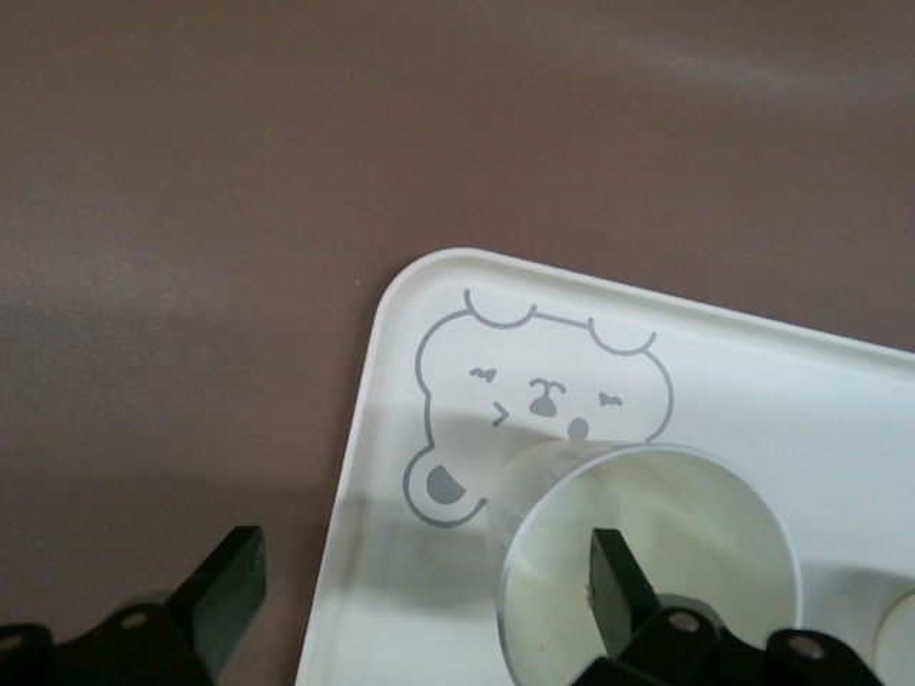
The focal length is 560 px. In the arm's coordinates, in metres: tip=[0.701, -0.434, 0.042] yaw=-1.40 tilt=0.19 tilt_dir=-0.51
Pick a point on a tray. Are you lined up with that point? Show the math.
Tray: at (501, 353)
Spot straight below the gripper: (421, 522)
Gap right in the image ≈ 0.031 m
Gap up in the image ≈ 0.063 m
Image right, in the arm's axes = (cos(yaw), sin(yaw)) = (cos(-1.40), sin(-1.40)) = (0.170, -0.985)
Image up, in the arm's axes = (-sin(yaw), cos(yaw)) = (0.985, 0.170)
Move = gap right × image right + gap up × image up = 0.031 × (0.170, -0.985) + 0.063 × (0.985, 0.170) = (0.067, -0.020) m
New position = tip + move = (0.701, -0.434) + (0.067, -0.020) = (0.768, -0.454) m
Length of the move = √(0.067² + (-0.020)²) = 0.070 m
Lined up (within 0.02 m)? 0.070 ≥ 0.02, so no
